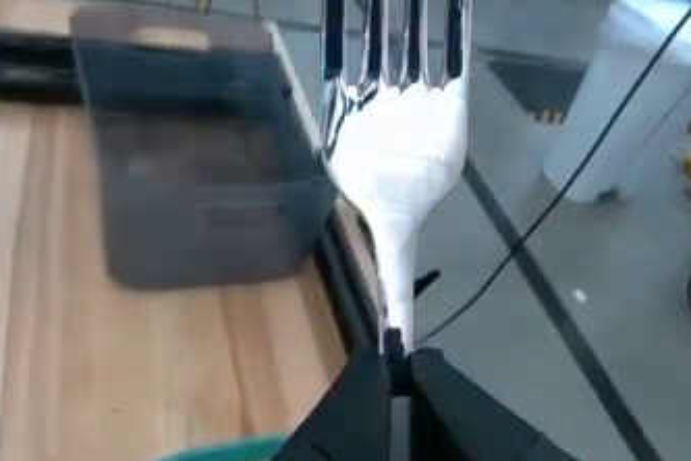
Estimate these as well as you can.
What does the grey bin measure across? 14.6cm
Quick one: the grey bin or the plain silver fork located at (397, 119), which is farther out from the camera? the grey bin
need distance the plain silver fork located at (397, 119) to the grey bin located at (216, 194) 24.6cm
